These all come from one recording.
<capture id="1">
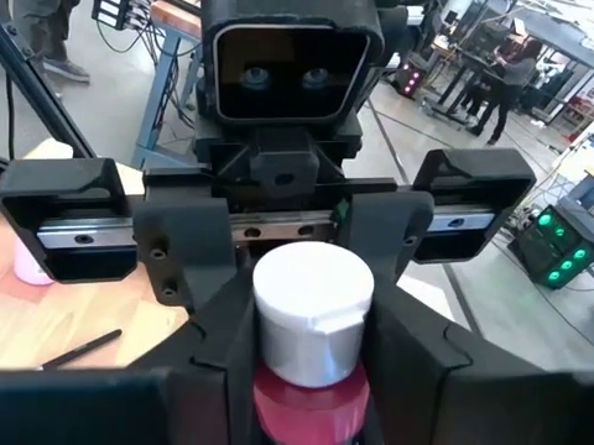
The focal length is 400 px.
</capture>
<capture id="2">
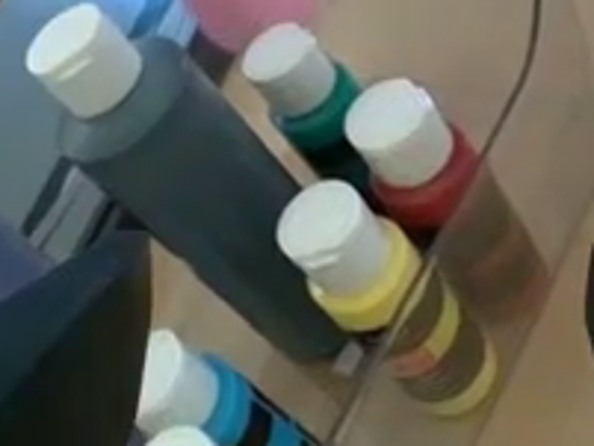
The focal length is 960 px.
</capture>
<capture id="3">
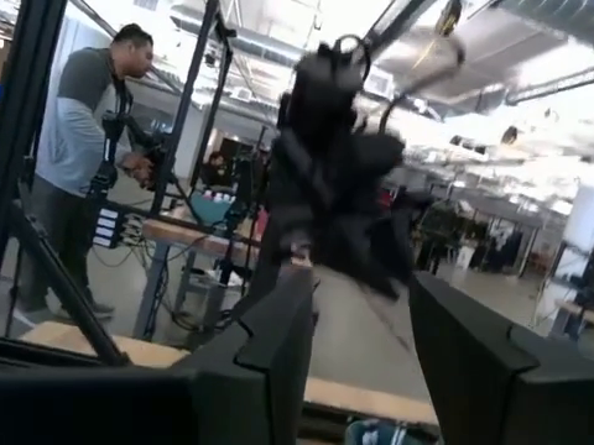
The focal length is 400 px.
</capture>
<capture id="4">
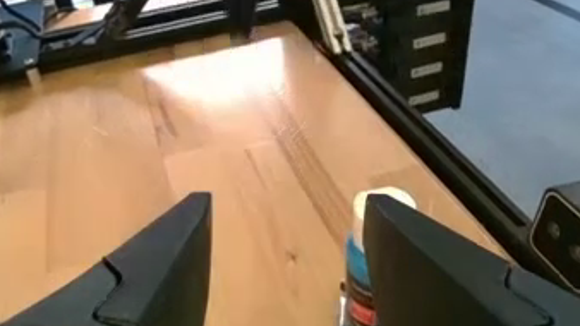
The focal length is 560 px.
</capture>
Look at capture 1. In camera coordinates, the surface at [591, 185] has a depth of 3.4 m.
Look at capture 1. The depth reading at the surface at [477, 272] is 2.9 m.
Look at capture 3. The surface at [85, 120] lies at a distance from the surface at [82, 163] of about 0.2 m.
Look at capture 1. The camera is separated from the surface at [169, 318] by 0.5 m.
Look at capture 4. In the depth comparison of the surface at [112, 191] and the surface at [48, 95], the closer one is the surface at [112, 191].
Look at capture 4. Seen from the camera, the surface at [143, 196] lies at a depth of 0.4 m.
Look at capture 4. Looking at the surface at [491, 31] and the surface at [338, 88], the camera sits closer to the surface at [338, 88].
